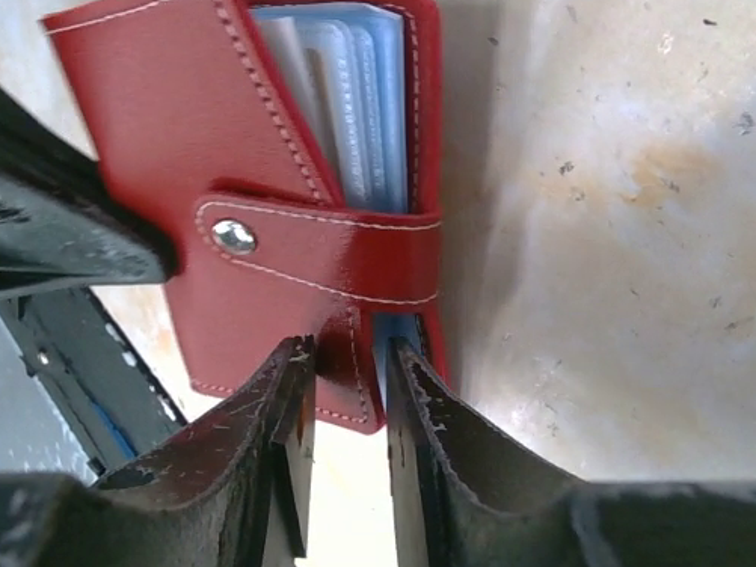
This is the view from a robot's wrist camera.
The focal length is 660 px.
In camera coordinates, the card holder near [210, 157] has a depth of 13.8 cm.
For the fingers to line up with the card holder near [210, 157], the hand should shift 2.8 cm to the left.
